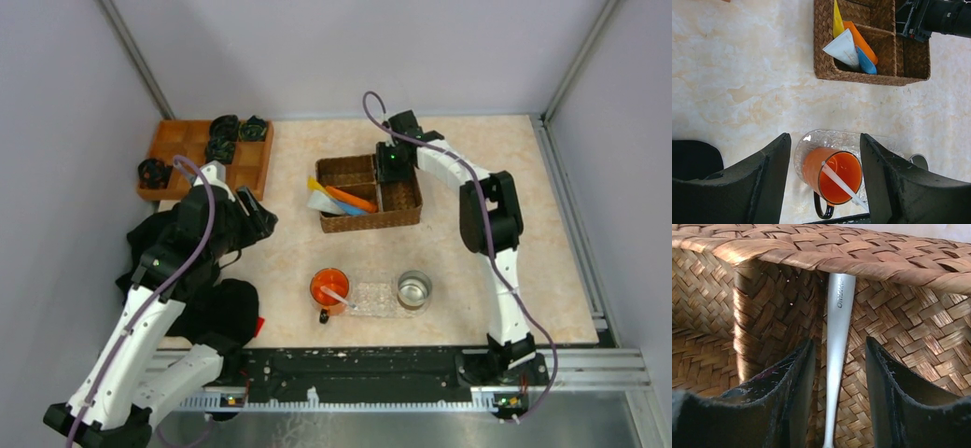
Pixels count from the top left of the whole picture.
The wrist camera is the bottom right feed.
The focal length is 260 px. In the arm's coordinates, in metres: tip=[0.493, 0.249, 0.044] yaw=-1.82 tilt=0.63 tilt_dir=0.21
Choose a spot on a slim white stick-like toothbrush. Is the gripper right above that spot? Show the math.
Slim white stick-like toothbrush: at (840, 299)
Where the gripper would land: (846, 333)
Offset right in the picture: about -0.003 m
Offset up in the picture: about 0.022 m
Picture right, in the arm's axes = (cos(yaw), sin(yaw)) = (cos(-1.82), sin(-1.82)) = (-0.247, -0.969)
Picture up, in the arm's axes = (-sin(yaw), cos(yaw)) = (0.969, -0.247)
Move = offset right * picture right + offset up * picture up = -0.003 * (-0.247, -0.969) + 0.022 * (0.969, -0.247) = (0.022, -0.003) m
New position = tip + move = (0.493, 0.249) + (0.022, -0.003) = (0.515, 0.246) m
Distance to move = sqrt(0.022^2 + (-0.003)^2) = 0.022 m
Lined up (within 0.02 m)? 0.022 >= 0.02, so no
